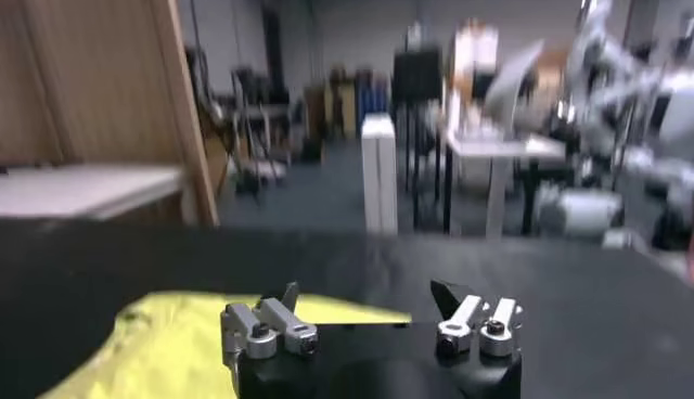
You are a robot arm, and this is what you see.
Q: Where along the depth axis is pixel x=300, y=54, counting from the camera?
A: 4.88 m.
